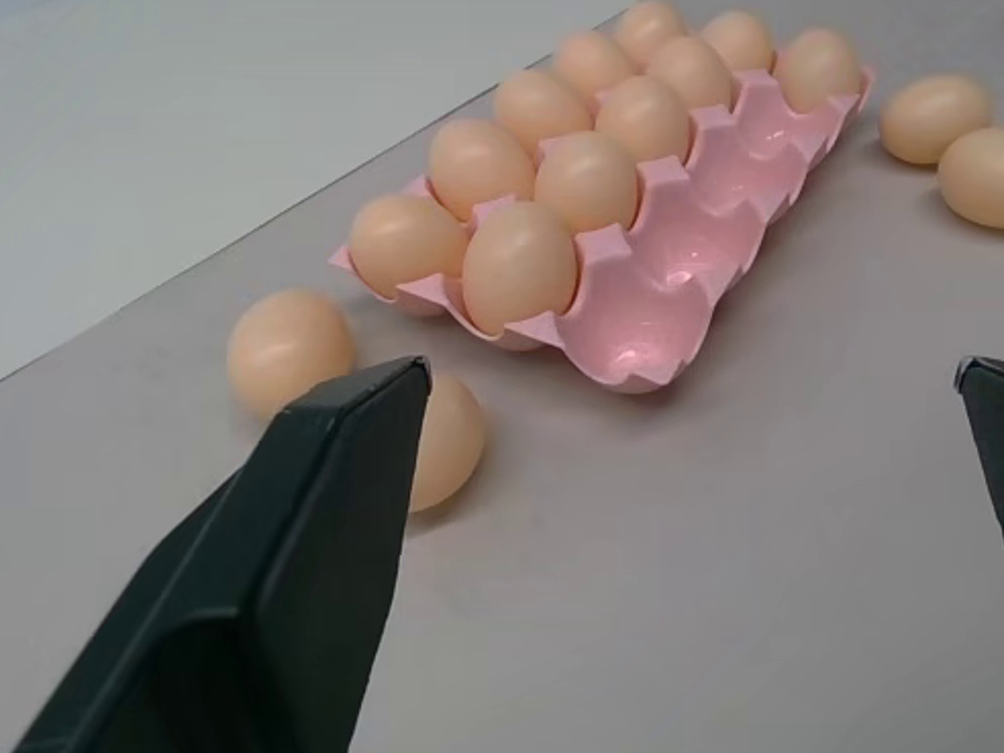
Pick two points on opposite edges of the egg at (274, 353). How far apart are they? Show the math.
True size ≈ 4.1 cm
Edge pixels: (229, 379), (342, 314)
Size in pixels = √((342 − 229)² + (379 − 314)²) = 130 px
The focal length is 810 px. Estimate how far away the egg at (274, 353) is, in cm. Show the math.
Distance from the camera = focal length × true size ÷ size in pixels = 810 × 4.1 ÷ 130 = 25.5 cm
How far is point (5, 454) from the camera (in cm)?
26.8
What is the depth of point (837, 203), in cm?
34.6
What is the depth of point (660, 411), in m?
0.27
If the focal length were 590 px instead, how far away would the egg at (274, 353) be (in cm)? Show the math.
Distance from the camera = focal length × true size ÷ size in pixels = 590 × 4.1 ÷ 130 = 18.6 cm
